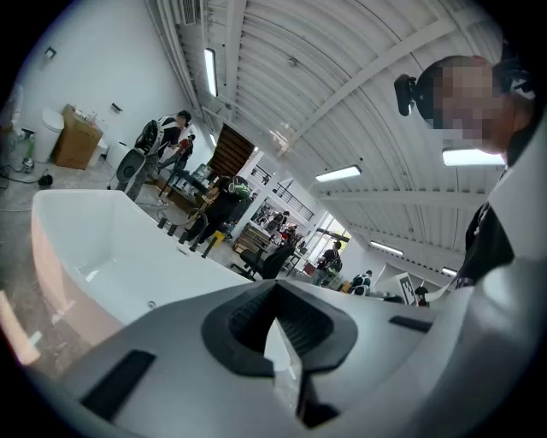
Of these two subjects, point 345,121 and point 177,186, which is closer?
point 345,121

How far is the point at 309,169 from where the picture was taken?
3009 mm

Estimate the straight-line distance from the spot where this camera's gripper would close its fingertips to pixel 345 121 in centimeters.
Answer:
202.0

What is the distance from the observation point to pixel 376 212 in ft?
8.319

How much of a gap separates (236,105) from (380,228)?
457.0cm

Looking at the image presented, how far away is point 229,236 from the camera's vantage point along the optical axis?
117.67 inches

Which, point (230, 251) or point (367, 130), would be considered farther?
point (230, 251)

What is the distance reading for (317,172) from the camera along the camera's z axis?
2.902 meters

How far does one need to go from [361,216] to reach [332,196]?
1.027m

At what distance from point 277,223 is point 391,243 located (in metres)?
3.337

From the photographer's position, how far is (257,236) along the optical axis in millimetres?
3037

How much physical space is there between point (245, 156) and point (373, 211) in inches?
146.48

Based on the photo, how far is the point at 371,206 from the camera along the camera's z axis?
2.511 meters

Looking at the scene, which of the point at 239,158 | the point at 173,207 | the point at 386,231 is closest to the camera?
the point at 173,207

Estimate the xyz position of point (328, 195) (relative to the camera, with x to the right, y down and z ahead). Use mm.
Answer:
(1485, -581, 3341)

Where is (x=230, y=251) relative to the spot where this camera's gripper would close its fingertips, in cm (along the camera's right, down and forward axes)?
(-93.4, 67.3, 246.7)

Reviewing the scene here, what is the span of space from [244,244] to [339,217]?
3020mm

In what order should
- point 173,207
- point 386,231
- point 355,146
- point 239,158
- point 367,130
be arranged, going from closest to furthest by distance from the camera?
point 367,130 < point 355,146 < point 173,207 < point 386,231 < point 239,158

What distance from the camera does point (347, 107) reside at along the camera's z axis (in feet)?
3.723

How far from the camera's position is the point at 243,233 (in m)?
2.972

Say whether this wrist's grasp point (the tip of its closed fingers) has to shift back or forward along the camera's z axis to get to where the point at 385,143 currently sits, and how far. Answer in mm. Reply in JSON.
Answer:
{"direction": "forward", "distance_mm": 1067}

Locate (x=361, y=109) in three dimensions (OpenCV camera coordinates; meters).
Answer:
(0.989, -1.229, 1.039)

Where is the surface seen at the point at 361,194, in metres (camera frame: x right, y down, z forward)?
(1.764, -0.449, 2.310)

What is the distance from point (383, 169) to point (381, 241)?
2.574 meters

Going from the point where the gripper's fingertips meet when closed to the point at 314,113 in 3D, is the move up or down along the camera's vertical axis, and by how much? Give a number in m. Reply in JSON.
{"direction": "up", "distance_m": 1.489}

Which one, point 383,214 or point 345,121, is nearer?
point 345,121

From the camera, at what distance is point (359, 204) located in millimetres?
2786
